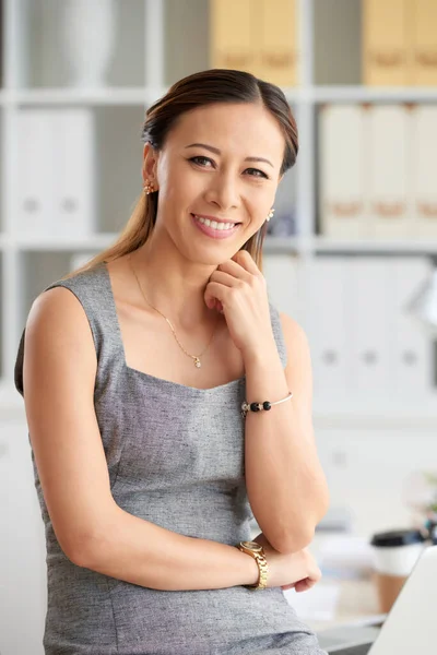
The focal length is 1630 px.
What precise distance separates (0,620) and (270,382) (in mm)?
935

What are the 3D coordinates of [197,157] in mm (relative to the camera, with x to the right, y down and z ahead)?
(-29, -233, 2228)

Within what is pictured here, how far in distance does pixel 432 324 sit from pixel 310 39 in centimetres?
185

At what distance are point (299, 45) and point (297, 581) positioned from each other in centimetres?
345

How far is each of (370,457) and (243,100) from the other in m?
3.48

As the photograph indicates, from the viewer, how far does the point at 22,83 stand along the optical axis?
19.2ft

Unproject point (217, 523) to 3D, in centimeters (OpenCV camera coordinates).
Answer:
(0, 26, 216)

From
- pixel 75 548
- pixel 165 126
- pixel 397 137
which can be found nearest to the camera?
pixel 75 548

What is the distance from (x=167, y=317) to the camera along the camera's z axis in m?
2.32

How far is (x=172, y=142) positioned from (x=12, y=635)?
1.00m

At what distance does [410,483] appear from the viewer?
3.63 m

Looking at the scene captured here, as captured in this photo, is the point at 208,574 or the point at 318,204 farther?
the point at 318,204

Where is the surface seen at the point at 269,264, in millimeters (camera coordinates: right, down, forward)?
(171, -212, 5487)

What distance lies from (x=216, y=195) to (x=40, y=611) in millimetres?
2012

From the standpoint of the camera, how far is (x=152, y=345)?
2.22 m

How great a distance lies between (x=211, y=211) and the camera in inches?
88.1

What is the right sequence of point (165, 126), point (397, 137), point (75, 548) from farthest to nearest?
point (397, 137) > point (165, 126) > point (75, 548)

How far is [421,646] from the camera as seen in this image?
1974 millimetres

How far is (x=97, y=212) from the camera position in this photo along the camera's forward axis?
239 inches

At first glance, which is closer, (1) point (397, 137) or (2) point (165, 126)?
(2) point (165, 126)

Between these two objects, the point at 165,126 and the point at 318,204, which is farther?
the point at 318,204

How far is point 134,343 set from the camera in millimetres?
2172

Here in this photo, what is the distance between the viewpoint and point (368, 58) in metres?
5.44
